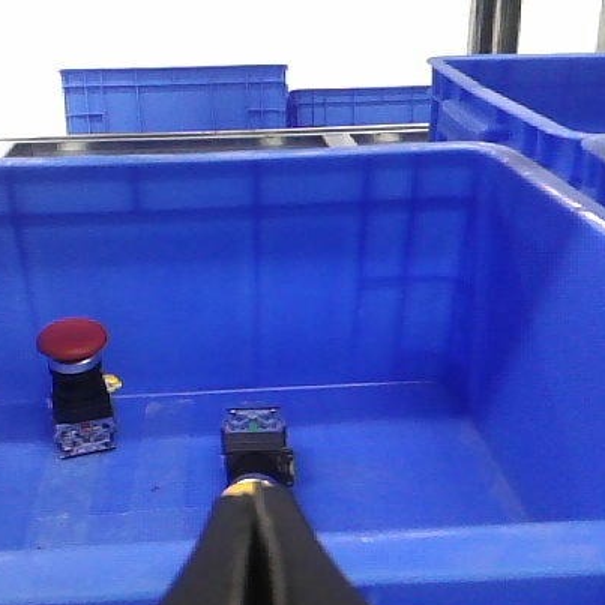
In the left-right direction, the red button located at (72,338) is displaced from the claw by 3.6 inches left.
From the hand's current position, the blue crate located at (490,361) is to the right.
The remaining forward travel before the fingers are even with the blue crate located at (490,361) is 11.1 inches.
The red button located at (72,338) appears at a camera distance of 15.5 inches.
